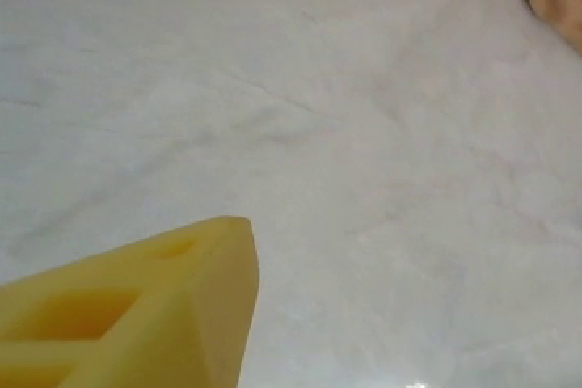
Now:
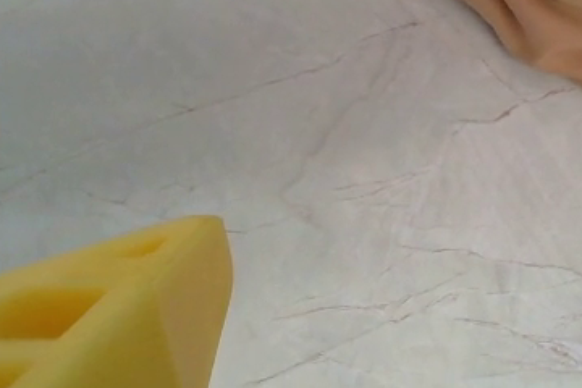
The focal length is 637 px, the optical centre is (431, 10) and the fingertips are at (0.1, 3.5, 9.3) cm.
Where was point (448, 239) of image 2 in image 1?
[482, 143]
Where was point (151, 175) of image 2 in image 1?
[279, 65]
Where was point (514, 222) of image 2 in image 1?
[523, 136]
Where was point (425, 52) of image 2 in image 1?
[477, 3]
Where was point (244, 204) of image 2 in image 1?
[347, 98]
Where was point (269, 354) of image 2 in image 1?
[361, 213]
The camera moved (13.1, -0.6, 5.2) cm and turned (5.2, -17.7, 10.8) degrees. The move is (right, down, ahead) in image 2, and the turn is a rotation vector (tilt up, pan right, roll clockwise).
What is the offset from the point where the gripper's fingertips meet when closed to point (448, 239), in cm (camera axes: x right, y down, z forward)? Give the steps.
In image 1: (482, 143)
Lens distortion: small
Corrected for the turn = (482, 143) rotated by (-5.2, 17.7, -10.8) degrees = (729, 186)
Parallax in x = 729 − 448 = 281 px
Pixels from centre = 729 − 431 = 298 px
Depth = (focal length × move right − pixels from centre × move ahead) ÷ parallax = (637 × 13.1 − 298 × 5.2) ÷ 281 = (8344.7 − 1549.6) ÷ 281 = 6795.1 ÷ 281 = 24.2 cm
Right of the camera = (x − centre x) × depth ÷ focal length = (448 − 431) × 24.2 ÷ 637 = 0.6 cm
Down from the camera = (y − centre y) × depth ÷ focal length = (239 − 10) × 24.2 ÷ 637 = 8.7 cm
Offset = (right, down, depth) − fingertips = (0.6, 8.7, 24.2) − (0.1, 3.5, 9.3) = (0.5, 5.2, 14.9) cm
Would closing now pinch that exact spot? no
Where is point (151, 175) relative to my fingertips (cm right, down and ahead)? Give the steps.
In image 1: (279, 65)
Lens distortion: small
Corrected for the turn = (279, 65) rotated by (-5.2, 17.7, -10.8) degrees = (495, 131)
Parallax in x = 495 − 151 = 344 px
Pixels from centre = 495 − 431 = 64 px
Depth = (focal length × move right − pixels from centre × move ahead) ÷ parallax = (637 × 13.1 − 64 × 5.2) ÷ 344 = (8344.7 − 332.8) ÷ 344 = 8011.9 ÷ 344 = 23.3 cm
Right of the camera ≈ -10.4 cm
Down from the camera ≈ 6.1 cm
Offset = (right, down, depth) − fingertips = (-10.4, 6.1, 23.3) − (0.1, 3.5, 9.3) = (-10.5, 2.6, 14.0) cm
Would closing now pinch that exact spot? no
